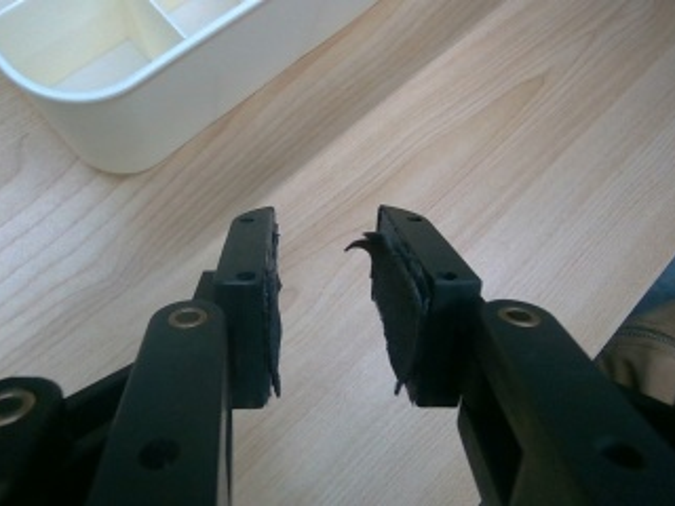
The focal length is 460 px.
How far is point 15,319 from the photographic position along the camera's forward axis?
0.573 feet

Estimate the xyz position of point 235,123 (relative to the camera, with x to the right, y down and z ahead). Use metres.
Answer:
(-0.050, -0.063, 0.219)

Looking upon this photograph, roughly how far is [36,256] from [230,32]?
12.3cm

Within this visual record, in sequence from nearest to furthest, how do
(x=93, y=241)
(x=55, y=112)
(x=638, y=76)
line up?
(x=55, y=112) → (x=93, y=241) → (x=638, y=76)

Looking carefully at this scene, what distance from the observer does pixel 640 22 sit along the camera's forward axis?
0.304m

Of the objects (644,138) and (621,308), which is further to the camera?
(644,138)

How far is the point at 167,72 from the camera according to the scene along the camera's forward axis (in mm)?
141

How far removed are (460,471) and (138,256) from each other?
173mm

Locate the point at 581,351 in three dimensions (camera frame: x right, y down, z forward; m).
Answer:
(0.036, 0.015, 0.071)

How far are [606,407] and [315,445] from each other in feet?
0.511

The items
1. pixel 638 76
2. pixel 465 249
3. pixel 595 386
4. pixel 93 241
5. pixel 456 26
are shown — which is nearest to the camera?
pixel 595 386

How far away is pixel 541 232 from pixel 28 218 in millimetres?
248

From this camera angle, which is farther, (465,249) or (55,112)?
(465,249)

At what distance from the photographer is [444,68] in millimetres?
258

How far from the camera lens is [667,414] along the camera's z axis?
70mm

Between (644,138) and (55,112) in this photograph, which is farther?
(644,138)

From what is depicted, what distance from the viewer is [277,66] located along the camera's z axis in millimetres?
215

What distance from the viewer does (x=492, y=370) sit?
2.85 inches

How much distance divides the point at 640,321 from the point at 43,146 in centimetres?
36.1

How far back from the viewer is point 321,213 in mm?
220

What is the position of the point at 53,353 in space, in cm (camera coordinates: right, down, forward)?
(-11.6, 4.1, 17.6)

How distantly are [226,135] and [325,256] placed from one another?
7.5 centimetres

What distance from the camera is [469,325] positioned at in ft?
0.275
